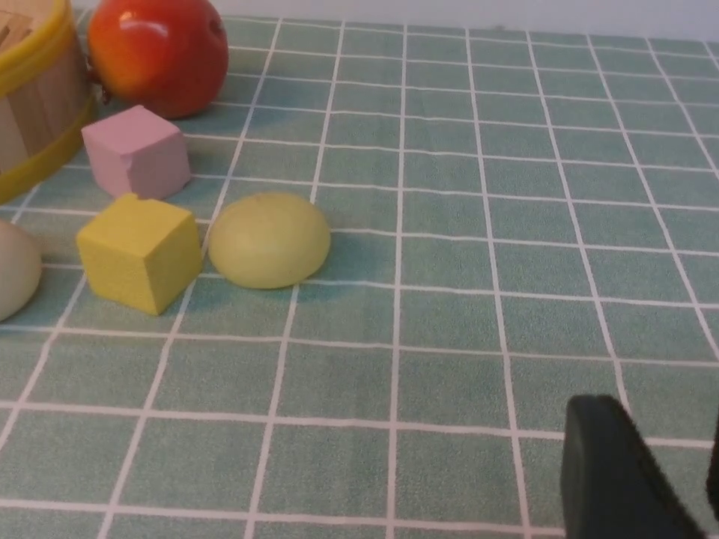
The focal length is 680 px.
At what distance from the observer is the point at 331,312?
31.5 cm

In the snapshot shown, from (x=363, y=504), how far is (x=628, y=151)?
30.0 centimetres

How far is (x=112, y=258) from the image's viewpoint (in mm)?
294

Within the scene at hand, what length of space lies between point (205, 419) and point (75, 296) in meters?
0.097

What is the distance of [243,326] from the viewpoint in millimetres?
307

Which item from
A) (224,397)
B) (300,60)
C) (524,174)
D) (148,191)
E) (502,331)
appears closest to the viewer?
(224,397)

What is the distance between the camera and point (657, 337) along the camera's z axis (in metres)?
0.307

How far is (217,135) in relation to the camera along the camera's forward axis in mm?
427

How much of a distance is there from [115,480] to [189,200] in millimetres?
171

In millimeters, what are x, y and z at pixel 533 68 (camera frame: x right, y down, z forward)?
(133, -154, 517)

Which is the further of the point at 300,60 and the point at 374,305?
the point at 300,60

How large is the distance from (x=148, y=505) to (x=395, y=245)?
0.173 metres

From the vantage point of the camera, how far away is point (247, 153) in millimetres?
413

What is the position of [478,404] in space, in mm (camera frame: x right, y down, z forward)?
(49, 56, 277)

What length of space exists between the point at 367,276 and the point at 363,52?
257 mm

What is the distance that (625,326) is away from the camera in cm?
31.2

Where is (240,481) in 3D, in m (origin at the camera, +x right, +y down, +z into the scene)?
(-0.043, 0.077, 0.249)

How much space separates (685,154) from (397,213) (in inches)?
7.95

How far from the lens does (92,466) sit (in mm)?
253

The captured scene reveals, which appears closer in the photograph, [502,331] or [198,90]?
[502,331]

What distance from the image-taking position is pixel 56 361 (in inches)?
11.41

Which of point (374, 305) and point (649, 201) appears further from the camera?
point (649, 201)

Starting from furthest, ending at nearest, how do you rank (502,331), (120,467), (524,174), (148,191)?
(524,174), (148,191), (502,331), (120,467)
